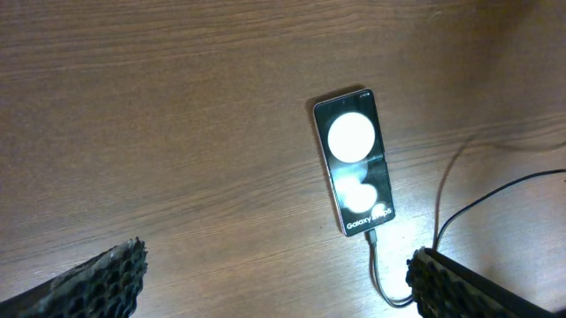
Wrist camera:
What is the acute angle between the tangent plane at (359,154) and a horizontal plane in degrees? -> 2°
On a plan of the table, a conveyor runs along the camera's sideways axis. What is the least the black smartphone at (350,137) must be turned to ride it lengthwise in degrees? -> 74°
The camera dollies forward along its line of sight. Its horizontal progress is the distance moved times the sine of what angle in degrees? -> 16°
